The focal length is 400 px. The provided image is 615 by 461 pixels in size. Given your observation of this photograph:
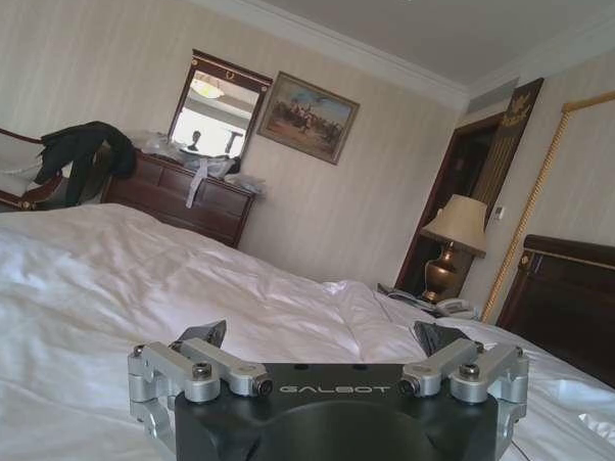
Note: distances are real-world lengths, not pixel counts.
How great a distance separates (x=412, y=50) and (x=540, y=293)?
8.167ft

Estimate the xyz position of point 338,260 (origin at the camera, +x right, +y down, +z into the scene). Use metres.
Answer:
(0.305, 0.294, 3.966)

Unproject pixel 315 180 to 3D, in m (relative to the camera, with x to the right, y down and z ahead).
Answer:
(0.071, -0.483, 3.873)

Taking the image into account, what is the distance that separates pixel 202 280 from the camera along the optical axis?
3.756 ft

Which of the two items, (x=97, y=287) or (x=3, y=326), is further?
(x=97, y=287)

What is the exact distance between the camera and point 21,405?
1.439ft

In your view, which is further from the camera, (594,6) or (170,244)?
(594,6)

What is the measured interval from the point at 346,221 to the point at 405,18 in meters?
1.796

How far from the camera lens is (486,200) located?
2878 millimetres

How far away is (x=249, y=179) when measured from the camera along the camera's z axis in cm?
342.2

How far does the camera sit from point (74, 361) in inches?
21.22

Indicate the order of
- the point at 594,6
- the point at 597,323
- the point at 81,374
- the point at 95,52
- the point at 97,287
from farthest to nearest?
the point at 95,52
the point at 594,6
the point at 597,323
the point at 97,287
the point at 81,374

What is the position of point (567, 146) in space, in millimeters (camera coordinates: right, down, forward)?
(1464, -473, 2261)

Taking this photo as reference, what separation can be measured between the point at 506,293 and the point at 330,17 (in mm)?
2703

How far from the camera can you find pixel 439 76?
3.875 m

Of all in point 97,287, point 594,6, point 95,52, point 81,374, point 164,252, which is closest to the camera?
point 81,374

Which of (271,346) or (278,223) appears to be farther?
(278,223)

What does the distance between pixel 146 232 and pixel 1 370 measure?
111.0 cm

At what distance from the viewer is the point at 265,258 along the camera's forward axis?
389.6 centimetres

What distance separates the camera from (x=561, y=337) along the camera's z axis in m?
1.782

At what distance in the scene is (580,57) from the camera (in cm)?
243.4

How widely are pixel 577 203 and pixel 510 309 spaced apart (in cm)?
63.6

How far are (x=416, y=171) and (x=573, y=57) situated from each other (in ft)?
5.382
